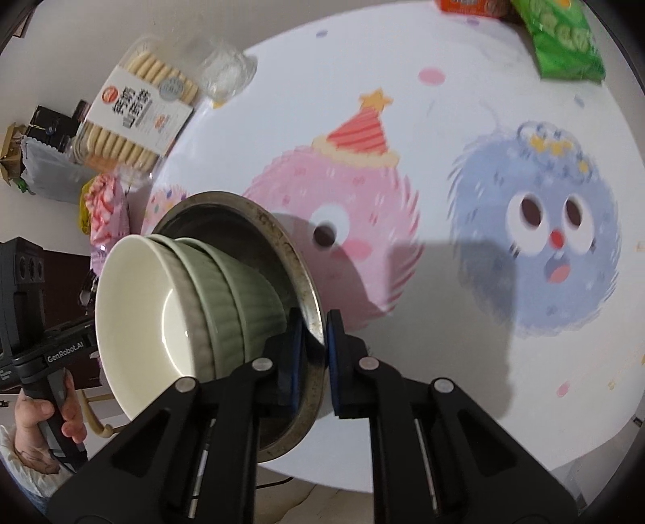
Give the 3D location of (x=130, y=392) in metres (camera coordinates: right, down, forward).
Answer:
(-0.117, 0.090, 0.108)

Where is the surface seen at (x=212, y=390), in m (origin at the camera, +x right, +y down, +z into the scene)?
(-0.033, 0.046, 0.068)

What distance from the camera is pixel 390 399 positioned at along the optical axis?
2.36 inches

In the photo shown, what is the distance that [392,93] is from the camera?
178mm

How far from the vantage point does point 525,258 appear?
12.4cm

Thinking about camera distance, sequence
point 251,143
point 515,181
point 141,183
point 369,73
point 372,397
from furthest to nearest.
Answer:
point 141,183
point 251,143
point 369,73
point 515,181
point 372,397

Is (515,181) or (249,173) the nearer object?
(515,181)

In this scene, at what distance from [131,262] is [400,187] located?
190 mm

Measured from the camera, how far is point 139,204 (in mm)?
325

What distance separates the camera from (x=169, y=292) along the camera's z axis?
0.154m

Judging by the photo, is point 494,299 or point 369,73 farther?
point 369,73

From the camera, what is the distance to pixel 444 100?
15.8cm

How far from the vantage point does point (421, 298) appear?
15.4 centimetres

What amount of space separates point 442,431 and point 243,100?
0.335m

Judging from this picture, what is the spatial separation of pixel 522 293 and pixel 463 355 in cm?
6.0

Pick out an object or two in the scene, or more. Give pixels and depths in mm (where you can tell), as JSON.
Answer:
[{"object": "round white table", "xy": [443, 120], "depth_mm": 158}, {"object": "bowls", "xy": [226, 290]}, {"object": "cookie tray", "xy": [134, 113], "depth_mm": 234}, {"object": "clear plastic cup", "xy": [229, 72]}]

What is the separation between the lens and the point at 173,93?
258 millimetres
